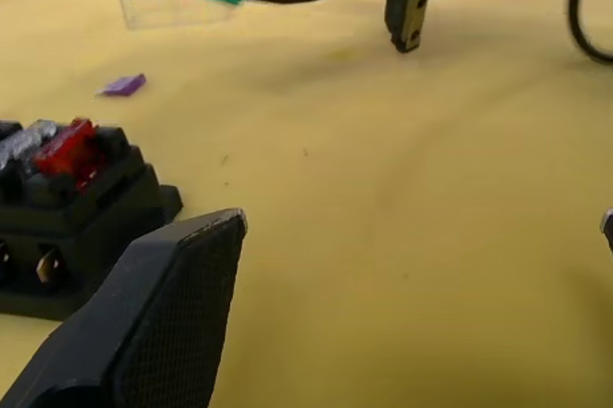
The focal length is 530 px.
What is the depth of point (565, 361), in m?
0.106
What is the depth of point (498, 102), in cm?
21.1
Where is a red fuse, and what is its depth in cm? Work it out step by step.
Location: (70, 153)
Endpoints: (56, 137), (95, 176)
Apparent size = √((95 − 56)² + (176 − 137)²) = 55 px
Physical size ≈ 1.3 cm
Depth = focal length × physical size ÷ apparent size = 530 × 1.3 ÷ 55 = 12.5 cm
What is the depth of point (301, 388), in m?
0.104
